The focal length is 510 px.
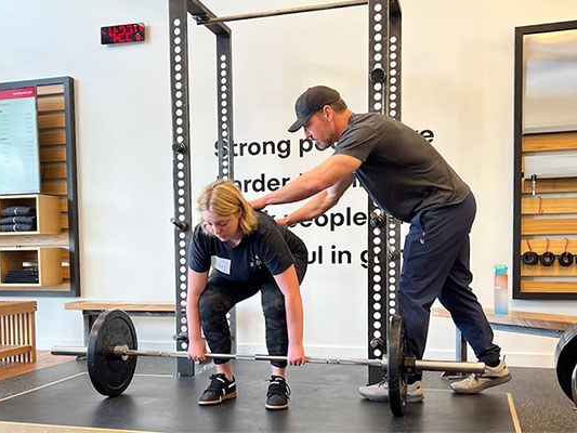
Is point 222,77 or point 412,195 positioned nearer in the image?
point 412,195

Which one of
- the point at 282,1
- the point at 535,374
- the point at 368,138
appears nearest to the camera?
the point at 368,138

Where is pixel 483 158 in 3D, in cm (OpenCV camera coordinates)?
(134, -40, 346)

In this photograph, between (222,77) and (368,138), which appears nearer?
(368,138)

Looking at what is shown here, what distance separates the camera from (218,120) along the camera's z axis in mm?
3519

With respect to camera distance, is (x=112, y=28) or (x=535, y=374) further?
(x=112, y=28)

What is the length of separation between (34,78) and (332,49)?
254 cm

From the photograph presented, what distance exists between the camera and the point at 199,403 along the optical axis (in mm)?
2234

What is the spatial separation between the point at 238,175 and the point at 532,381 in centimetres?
241

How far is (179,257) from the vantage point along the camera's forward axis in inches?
110

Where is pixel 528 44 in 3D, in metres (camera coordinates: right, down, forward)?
(1.59, -1.13, 3.33)

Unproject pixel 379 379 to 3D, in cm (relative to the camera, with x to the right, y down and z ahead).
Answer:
(46, 82, 256)

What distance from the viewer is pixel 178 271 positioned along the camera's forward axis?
2812mm

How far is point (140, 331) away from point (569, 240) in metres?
3.25

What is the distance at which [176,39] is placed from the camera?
280cm

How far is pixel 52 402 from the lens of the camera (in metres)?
2.31

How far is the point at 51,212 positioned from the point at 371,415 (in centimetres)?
320

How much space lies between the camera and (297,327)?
206 cm

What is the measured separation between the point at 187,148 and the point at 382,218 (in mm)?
1115

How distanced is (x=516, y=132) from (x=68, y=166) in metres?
3.42

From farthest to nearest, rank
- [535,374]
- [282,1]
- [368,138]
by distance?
1. [282,1]
2. [535,374]
3. [368,138]

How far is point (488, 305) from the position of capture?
348 centimetres

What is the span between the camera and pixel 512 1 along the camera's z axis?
11.2ft
